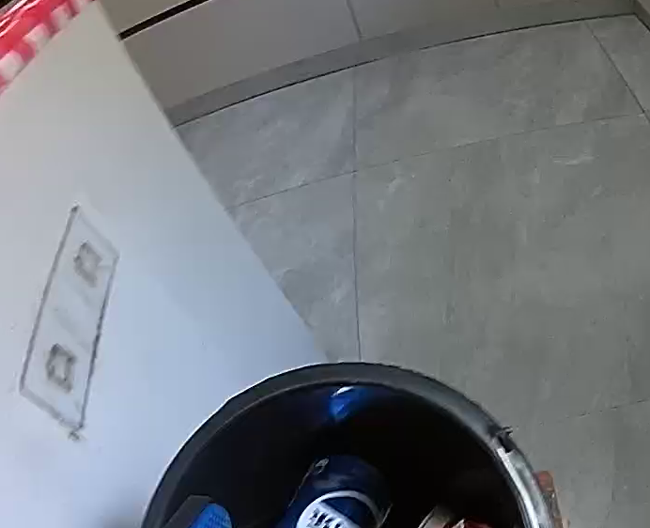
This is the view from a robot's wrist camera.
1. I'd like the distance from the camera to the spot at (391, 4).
Roughly 167.7 cm.
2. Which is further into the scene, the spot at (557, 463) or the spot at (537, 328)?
The spot at (537, 328).
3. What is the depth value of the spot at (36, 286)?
Roughly 44.1 cm.
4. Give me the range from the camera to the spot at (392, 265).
Roughly 127.5 cm.
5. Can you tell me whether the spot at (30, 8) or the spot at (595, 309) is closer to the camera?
The spot at (30, 8).
